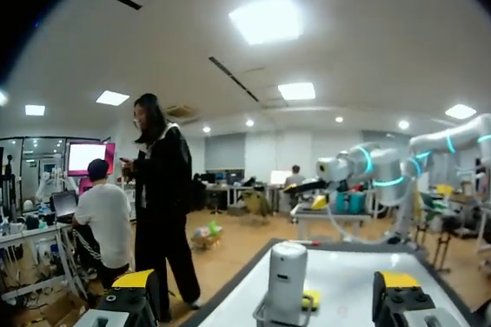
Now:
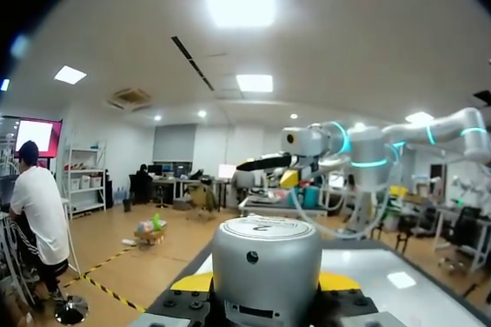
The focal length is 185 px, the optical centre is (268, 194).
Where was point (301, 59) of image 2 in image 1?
[336, 65]
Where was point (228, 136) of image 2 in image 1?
[277, 143]
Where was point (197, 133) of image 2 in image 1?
[247, 141]
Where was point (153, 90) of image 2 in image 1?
[199, 105]
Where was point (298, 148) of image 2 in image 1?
[328, 175]
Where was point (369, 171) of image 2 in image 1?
[388, 189]
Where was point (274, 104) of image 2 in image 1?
[318, 110]
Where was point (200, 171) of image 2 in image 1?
[252, 178]
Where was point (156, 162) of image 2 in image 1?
[209, 170]
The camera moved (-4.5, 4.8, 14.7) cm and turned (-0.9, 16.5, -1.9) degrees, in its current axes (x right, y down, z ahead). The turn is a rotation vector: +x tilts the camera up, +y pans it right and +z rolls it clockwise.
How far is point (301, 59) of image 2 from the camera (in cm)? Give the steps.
Match in image 1: (336, 65)
Lens distortion: too large to triangulate
Depth ≈ 203.0 cm
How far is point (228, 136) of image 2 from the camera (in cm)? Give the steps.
Match in image 1: (277, 143)
Lens distortion: small
Without the rotation = (277, 143) rotated by (0.9, -16.5, 1.9) degrees = (225, 138)
Parallax in x = 225 - 228 = -3 px, too small to triangulate
Depth ≈ 475.9 cm
